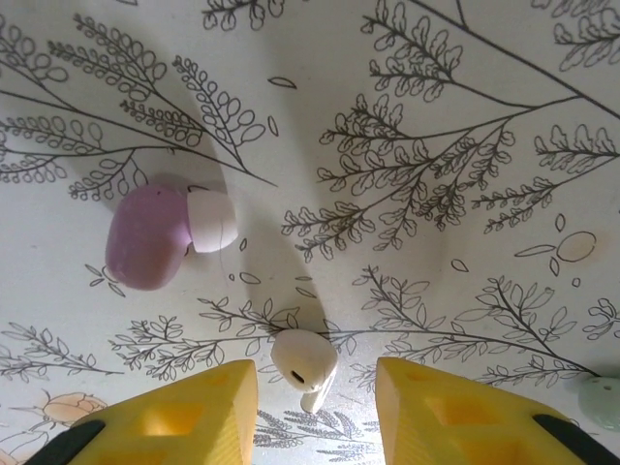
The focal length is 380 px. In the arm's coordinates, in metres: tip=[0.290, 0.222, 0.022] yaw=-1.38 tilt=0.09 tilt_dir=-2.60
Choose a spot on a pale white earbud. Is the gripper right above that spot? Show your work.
Pale white earbud: pixel (304, 356)
Spot straight below the gripper: (317, 368)
Offset right in the picture ≈ -0.003 m
Offset up in the picture ≈ 0.004 m
Picture right, in the arm's axes = (cos(yaw), sin(yaw)) = (cos(-1.38), sin(-1.38)) = (0.190, -0.982)
Picture up, in the arm's axes = (-sin(yaw), cos(yaw)) = (0.982, 0.190)
Move = offset right × picture right + offset up × picture up = -0.003 × (0.190, -0.982) + 0.004 × (0.982, 0.190) = (0.003, 0.004) m
New position = tip + move = (0.290, 0.222) + (0.003, 0.004) = (0.293, 0.226) m
Length of the move = √(0.003² + 0.004²) = 0.005 m
Lined up (within 0.02 m)? 0.005 < 0.02, so yes
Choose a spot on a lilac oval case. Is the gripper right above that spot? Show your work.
Lilac oval case: pixel (149, 237)
Spot straight below the gripper: (317, 368)
Offset right in the picture ≈ -0.030 m
Offset up in the picture ≈ 0.044 m
Picture right, in the arm's axes = (cos(yaw), sin(yaw)) = (cos(-1.38), sin(-1.38)) = (0.190, -0.982)
Picture up, in the arm's axes = (-sin(yaw), cos(yaw)) = (0.982, 0.190)
Move = offset right × picture right + offset up × picture up = -0.030 × (0.190, -0.982) + 0.044 × (0.982, 0.190) = (0.038, 0.038) m
New position = tip + move = (0.290, 0.222) + (0.038, 0.038) = (0.328, 0.260) m
Length of the move = √(0.038² + 0.038²) = 0.054 m
Lined up (within 0.02 m)? 0.054 ≥ 0.02, so no
